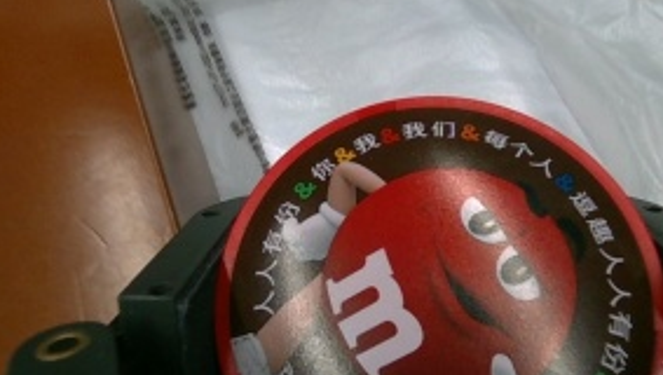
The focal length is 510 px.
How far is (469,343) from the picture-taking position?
70 millimetres

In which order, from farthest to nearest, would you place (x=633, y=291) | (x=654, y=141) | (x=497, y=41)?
(x=497, y=41), (x=654, y=141), (x=633, y=291)

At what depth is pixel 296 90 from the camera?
0.606 feet

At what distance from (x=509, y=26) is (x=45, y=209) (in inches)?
6.30

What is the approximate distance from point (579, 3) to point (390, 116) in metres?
0.148

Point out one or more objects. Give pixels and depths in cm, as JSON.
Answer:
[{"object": "candy tin", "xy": [439, 298], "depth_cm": 7.3}]

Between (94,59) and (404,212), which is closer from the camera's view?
(404,212)

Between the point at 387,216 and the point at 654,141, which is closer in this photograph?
the point at 387,216

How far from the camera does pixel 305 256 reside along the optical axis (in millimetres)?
78

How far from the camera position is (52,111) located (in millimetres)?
122

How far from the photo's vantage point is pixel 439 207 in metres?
0.077

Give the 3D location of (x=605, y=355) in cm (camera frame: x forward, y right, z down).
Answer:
(6.7, 3.8, 2.3)

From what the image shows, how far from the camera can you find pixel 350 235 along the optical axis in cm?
7.8

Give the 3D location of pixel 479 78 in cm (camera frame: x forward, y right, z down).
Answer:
(17.9, 5.3, -3.9)

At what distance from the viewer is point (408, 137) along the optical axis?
81 mm

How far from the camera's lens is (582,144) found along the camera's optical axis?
165mm

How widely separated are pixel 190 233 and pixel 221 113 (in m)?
0.095

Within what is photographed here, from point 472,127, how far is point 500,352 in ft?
0.114
